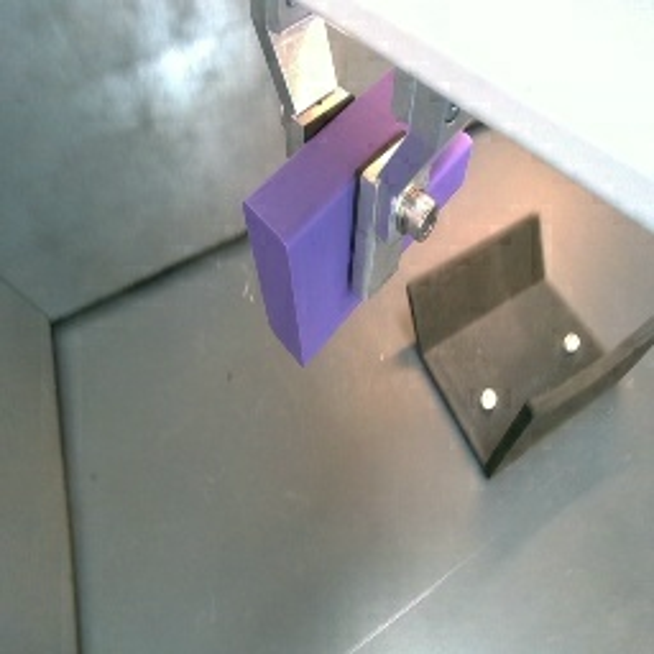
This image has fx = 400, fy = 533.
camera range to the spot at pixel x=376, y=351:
30cm.
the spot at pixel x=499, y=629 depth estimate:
22cm.
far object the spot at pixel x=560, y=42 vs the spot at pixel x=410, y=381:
The spot at pixel x=410, y=381.
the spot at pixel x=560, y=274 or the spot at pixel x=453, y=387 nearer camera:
The spot at pixel x=453, y=387.
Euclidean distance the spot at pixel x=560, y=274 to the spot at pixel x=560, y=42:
31cm.
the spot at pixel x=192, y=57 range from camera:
32cm.
